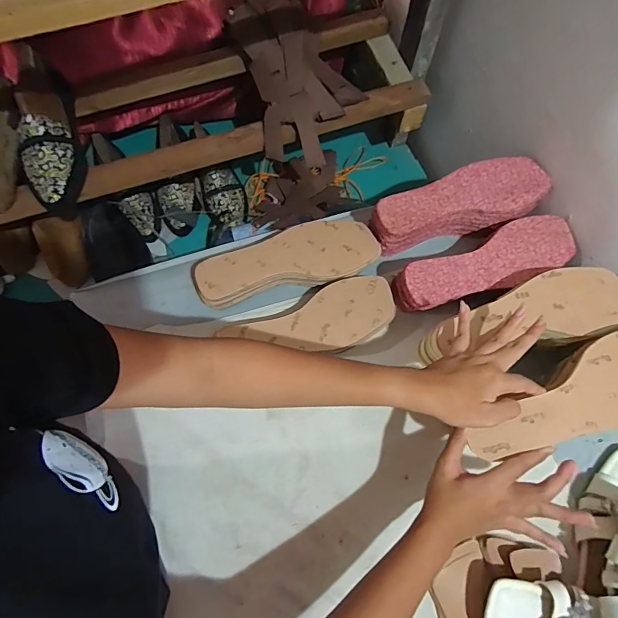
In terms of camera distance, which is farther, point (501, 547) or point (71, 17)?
point (501, 547)

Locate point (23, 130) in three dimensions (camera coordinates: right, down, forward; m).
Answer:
(-0.374, -0.234, 0.540)

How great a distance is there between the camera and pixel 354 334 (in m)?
0.54

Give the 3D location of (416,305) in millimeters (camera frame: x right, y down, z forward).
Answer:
(139, -4, 533)

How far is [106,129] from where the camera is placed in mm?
780

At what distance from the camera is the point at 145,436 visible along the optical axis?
1.676 feet

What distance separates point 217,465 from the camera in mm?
513

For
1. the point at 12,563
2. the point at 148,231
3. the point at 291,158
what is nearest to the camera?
the point at 12,563

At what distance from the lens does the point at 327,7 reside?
0.76m

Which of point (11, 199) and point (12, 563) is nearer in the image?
point (12, 563)

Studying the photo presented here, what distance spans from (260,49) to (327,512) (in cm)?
67.5

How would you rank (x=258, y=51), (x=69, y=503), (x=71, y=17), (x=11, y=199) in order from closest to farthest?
(x=69, y=503)
(x=71, y=17)
(x=11, y=199)
(x=258, y=51)

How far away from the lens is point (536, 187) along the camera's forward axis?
0.56 meters

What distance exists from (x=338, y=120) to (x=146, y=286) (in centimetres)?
39.2

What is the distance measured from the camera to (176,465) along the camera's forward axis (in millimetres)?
508

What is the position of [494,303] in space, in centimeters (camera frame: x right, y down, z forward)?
(21.5, -0.6, 47.8)

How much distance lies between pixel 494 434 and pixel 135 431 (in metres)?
0.41

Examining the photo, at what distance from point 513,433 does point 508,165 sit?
0.38 metres

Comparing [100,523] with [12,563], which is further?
[100,523]

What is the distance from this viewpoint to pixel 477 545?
48.3 centimetres

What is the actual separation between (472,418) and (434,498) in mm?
95

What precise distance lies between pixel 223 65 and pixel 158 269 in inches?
14.24

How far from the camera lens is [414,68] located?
71.7cm
